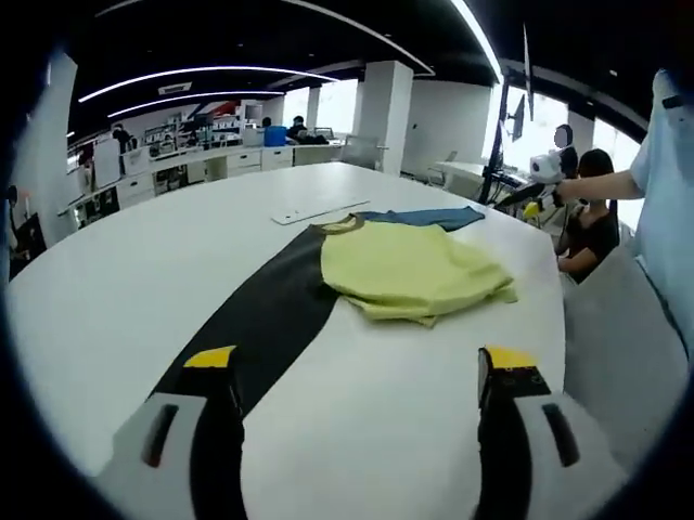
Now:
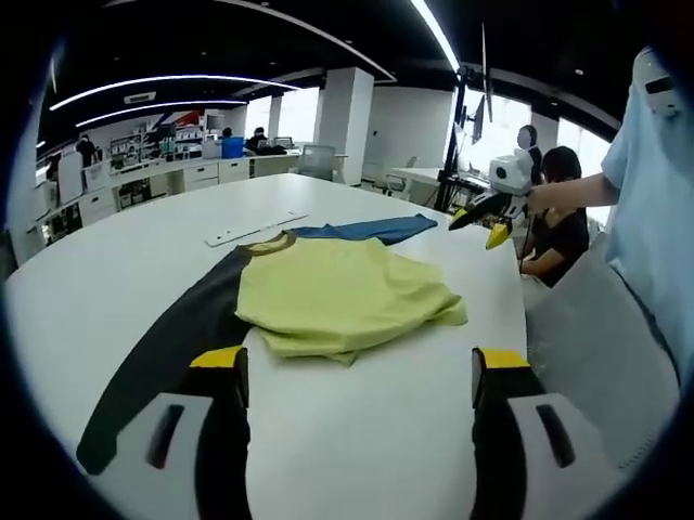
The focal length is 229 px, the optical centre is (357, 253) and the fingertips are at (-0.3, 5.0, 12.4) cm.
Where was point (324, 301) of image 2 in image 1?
[402, 275]
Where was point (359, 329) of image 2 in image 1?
[437, 298]
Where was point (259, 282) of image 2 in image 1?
[339, 256]
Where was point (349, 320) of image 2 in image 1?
[427, 290]
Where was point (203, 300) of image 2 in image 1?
[286, 271]
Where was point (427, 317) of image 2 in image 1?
[489, 292]
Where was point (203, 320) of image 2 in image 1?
[289, 288]
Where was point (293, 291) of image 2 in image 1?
[372, 266]
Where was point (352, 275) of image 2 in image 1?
[422, 255]
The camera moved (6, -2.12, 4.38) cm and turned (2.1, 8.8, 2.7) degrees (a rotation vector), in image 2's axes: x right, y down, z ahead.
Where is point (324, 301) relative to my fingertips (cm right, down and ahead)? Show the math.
Same point in image 1: (402, 275)
Lens distortion: small
With the camera's turn undone = (402, 275) rotated by (-2.1, -8.8, -2.7) degrees = (368, 282)
Disparity in x = 368 - 324 = 44 px
Pixels from centre = 368 - 357 = 11 px
Depth = (focal length × move right - pixels from centre × move ahead) / disparity = (229 × 6 - 11 × 4.38) / 44 = (1374 - 48.18) / 44 = 1325.82 / 44 = 30.1 cm
Right of the camera = (x - centre x) × depth / focal length = (324 - 357) × 30.1 / 229 = -4.3 cm
Down from the camera = (y - centre y) × depth / focal length = (301 - 253) × 30.1 / 229 = 6.3 cm
From the fingertips = (right, down, depth) - fingertips = (-4.3, 6.3, 30.1) - (-0.3, 5.0, 12.4) = (-4.0, 1.3, 17.7) cm
Between the fingers? no
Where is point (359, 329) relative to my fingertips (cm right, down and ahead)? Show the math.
Same point in image 1: (437, 298)
Lens distortion: too large to triangulate
Depth ≈ 23.3 cm
Right of the camera ≈ 0.2 cm
Down from the camera ≈ 8.0 cm
From the fingertips = (right, down, depth) - fingertips = (0.2, 8.0, 23.3) - (-0.3, 5.0, 12.4) = (0.5, 3.0, 10.9) cm
Between the fingers? no
